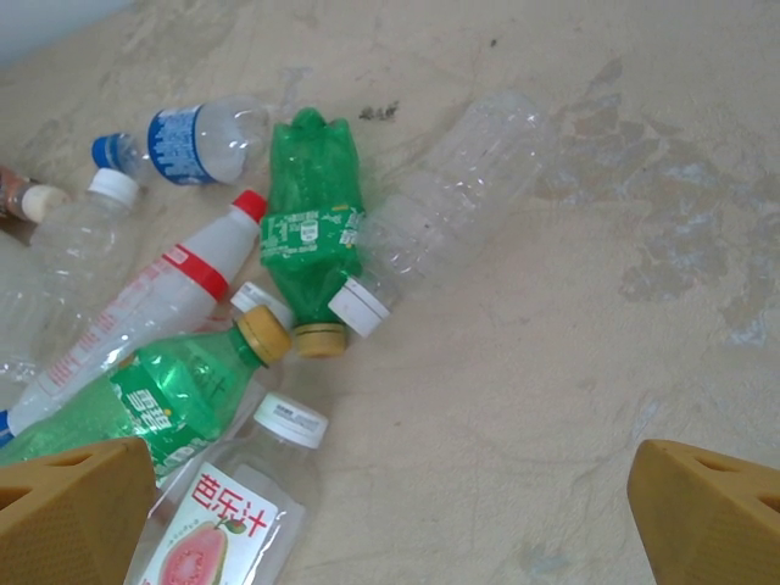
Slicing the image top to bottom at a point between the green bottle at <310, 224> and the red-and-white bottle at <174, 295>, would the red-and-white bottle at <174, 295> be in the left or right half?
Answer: Left.
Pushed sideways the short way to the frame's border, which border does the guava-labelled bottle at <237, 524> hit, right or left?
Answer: Left.
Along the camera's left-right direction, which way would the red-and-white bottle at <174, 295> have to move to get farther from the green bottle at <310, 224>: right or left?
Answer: Left.
